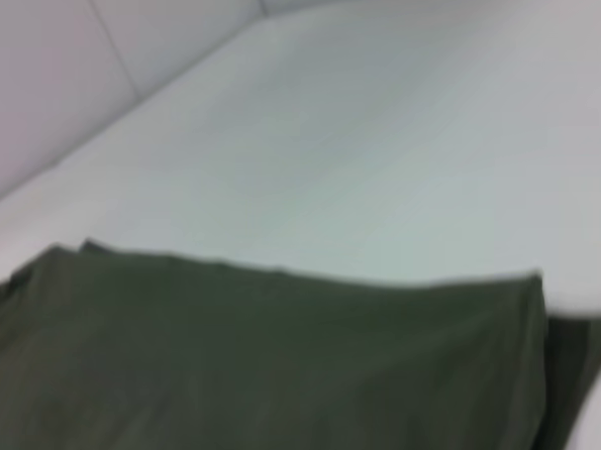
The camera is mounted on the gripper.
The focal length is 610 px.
camera range to the point at <63, 240>: 72.9 centimeters
the pale wall @ <47, 74> vs the point at <183, 259> nearer: the point at <183, 259>
point-to-point distance the pale wall @ <47, 74>–the point at <67, 399>: 68.7 centimeters
farther object (the point at <259, 44> | the point at <435, 103>): the point at <259, 44>
the point at <192, 433>/the point at <67, 399> closer to camera: the point at <192, 433>
direct distance the point at <435, 103>–the point at <183, 259>: 32.0 centimeters
the point at <348, 305> depth value: 43.7 centimeters
est. distance the point at <348, 305> to the point at <63, 240>: 43.1 centimeters
